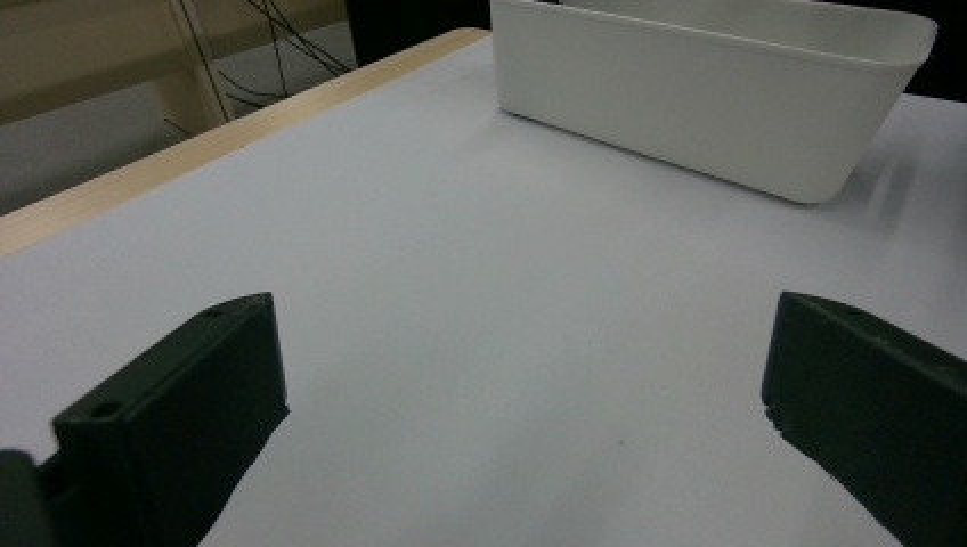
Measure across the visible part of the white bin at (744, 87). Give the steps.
Actual size ≈ 25.7 cm
Edges: (498, 71), (888, 110)
Size in the image = √((888 - 498)² + (110 - 71)²) = 392 px
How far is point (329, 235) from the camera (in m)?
0.309
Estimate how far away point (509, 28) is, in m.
0.369
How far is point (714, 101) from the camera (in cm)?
31.2
